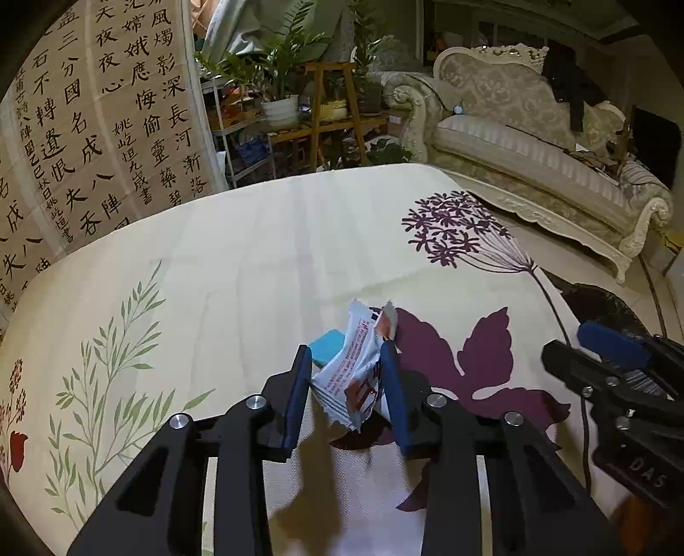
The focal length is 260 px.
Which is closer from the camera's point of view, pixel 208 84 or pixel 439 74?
pixel 208 84

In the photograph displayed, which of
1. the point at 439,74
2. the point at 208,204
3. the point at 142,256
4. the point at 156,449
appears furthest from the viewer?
the point at 439,74

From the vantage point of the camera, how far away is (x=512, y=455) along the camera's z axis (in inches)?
1.95

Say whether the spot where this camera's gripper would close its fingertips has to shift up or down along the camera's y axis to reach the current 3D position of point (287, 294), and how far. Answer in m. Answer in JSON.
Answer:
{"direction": "up", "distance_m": 0.030}

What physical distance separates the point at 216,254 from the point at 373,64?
3020 mm

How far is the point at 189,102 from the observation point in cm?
58.1

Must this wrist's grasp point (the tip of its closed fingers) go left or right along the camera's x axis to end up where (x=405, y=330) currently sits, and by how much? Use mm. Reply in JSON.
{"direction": "right", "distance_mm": 36}

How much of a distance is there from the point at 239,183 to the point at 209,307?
1.211m

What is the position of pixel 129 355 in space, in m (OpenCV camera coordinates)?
(-0.156, 0.049, 0.138)

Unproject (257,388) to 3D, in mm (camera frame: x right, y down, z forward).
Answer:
(-47, 54, 128)

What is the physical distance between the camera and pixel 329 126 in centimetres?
93.7

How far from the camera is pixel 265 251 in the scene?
0.662ft

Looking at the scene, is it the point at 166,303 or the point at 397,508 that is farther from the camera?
the point at 166,303

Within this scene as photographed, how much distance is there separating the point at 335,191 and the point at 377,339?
18.7 centimetres

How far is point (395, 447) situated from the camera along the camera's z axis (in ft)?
0.345

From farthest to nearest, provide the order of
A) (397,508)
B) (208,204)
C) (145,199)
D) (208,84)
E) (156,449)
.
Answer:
(208,84) → (145,199) → (208,204) → (397,508) → (156,449)

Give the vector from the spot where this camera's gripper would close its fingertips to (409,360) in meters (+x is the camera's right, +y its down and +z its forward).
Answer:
(0.035, 0.005, 0.006)

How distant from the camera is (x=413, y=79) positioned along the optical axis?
105.2 centimetres

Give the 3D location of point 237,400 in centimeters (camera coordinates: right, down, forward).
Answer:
(-5.8, 6.1, 12.3)

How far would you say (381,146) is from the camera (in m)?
1.261

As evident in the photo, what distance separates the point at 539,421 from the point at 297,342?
15.0 cm

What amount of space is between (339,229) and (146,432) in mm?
208

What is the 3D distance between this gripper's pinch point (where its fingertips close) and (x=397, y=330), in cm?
3.8

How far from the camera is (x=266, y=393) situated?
8.5 cm

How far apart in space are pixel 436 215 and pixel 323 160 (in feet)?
3.509

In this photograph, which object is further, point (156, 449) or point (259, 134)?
point (259, 134)

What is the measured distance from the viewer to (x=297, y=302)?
16.7 cm
